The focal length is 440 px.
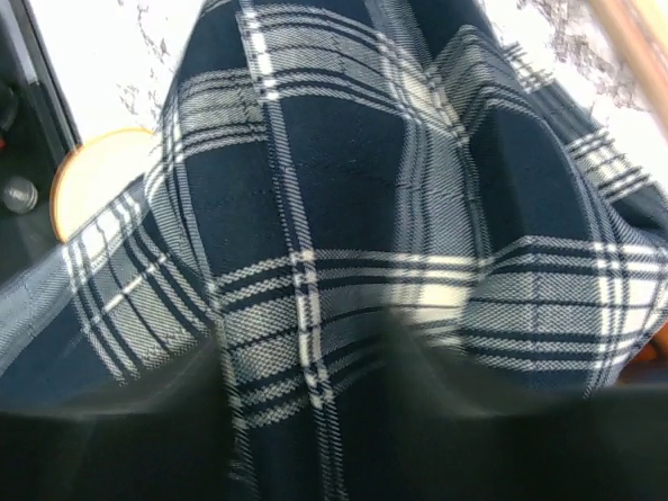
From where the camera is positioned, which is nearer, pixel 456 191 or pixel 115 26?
pixel 456 191

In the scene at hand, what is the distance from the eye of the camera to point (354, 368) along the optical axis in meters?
0.12

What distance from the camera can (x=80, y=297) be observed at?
163 millimetres

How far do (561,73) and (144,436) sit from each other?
0.38 metres

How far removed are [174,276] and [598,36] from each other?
0.36 m

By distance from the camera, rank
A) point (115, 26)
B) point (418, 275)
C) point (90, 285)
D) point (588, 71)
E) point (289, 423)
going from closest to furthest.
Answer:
point (289, 423), point (418, 275), point (90, 285), point (588, 71), point (115, 26)

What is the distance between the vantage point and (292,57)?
0.432ft

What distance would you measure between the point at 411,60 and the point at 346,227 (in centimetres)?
7.7

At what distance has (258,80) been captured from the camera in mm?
128

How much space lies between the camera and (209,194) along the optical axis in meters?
0.13

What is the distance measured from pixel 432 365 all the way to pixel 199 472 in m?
0.05

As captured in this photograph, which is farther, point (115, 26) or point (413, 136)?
point (115, 26)

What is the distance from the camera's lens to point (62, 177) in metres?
0.33

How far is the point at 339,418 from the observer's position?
111 mm

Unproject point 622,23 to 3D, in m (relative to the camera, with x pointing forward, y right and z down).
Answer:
(0.322, 0.212, -0.167)

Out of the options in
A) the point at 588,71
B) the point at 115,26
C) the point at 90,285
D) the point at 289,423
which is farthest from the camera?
the point at 115,26

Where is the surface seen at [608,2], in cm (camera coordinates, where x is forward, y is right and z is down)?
(32.6, 20.4, -18.4)

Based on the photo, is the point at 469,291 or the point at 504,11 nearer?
the point at 469,291

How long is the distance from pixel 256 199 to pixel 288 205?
0.036ft

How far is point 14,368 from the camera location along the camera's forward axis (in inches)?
6.52

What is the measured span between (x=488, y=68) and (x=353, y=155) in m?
0.07

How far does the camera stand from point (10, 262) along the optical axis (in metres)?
0.39

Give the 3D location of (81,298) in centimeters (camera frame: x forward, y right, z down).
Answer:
(16.2, -9.3, 1.8)
